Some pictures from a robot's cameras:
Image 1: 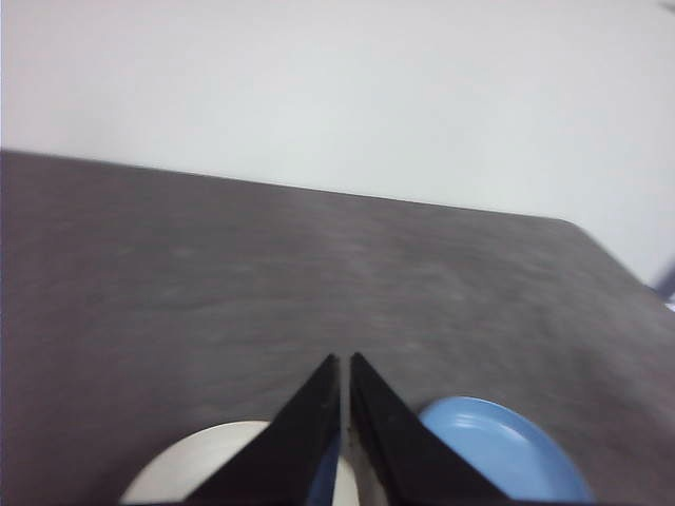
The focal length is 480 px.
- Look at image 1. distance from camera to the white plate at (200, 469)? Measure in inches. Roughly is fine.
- ~16 inches.
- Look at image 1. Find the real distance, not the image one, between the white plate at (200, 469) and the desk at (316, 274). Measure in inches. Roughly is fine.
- ~13 inches.
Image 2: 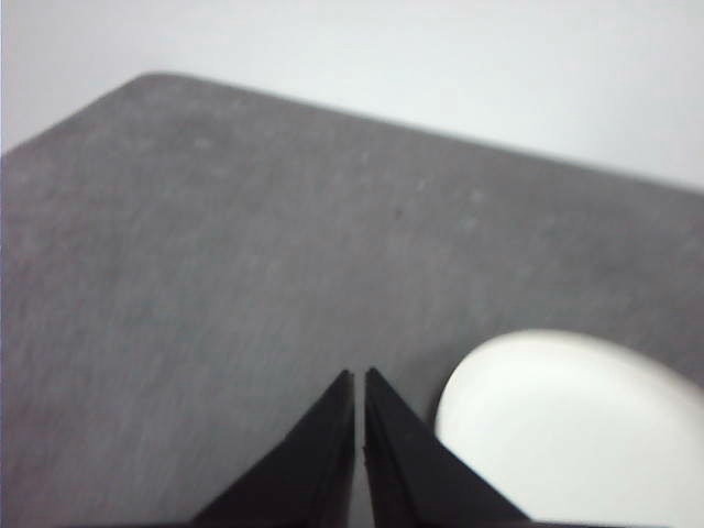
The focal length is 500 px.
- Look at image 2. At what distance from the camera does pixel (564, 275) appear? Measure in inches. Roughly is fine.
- ~18 inches.
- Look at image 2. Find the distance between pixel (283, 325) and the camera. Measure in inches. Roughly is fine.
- ~13 inches.
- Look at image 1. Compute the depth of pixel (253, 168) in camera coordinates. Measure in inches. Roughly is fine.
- ~31 inches.
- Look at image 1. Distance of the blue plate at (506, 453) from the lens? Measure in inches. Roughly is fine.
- ~21 inches.
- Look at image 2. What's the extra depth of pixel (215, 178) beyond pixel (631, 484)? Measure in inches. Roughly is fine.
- ~8 inches.
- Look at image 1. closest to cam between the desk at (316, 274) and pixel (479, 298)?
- The desk at (316, 274).
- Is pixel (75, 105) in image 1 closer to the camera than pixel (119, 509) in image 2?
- No.
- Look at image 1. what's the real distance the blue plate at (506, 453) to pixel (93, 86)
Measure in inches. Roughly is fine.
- ~26 inches.
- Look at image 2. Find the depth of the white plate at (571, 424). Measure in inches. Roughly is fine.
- ~12 inches.
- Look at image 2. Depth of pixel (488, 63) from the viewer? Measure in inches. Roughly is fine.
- ~26 inches.
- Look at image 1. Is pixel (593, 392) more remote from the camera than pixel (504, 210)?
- No.
